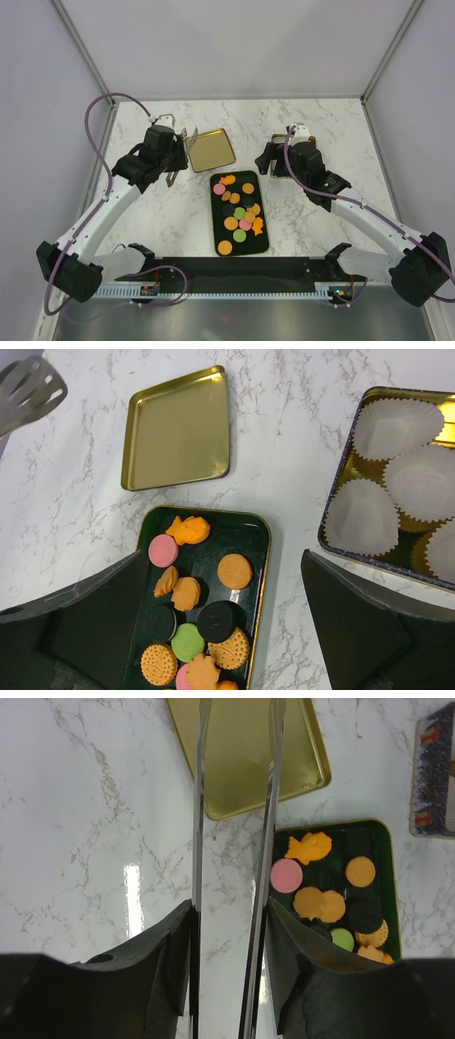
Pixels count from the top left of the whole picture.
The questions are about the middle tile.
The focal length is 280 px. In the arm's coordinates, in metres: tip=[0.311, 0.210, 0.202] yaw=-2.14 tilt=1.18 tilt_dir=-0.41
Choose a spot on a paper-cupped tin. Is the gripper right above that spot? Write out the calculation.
Paper-cupped tin: at (341, 512)
Spot straight below the gripper: (285, 580)
Error right in the image: about 0.068 m
Error up in the image: about 0.064 m
Image right, in the arm's axes = (cos(yaw), sin(yaw)) = (cos(-2.14), sin(-2.14)) = (-0.539, -0.842)
Image up, in the arm's axes = (-sin(yaw), cos(yaw)) = (0.842, -0.539)
Move = error right * image right + error up * image up = 0.068 * (-0.539, -0.842) + 0.064 * (0.842, -0.539) = (0.017, -0.092) m
Target = tip + move = (0.311, 0.210) + (0.017, -0.092) = (0.328, 0.118) m
Length of the move = sqrt(0.017^2 + (-0.092)^2) = 0.094 m
Lined up (within 0.02 m)? 0.094 >= 0.02, so no
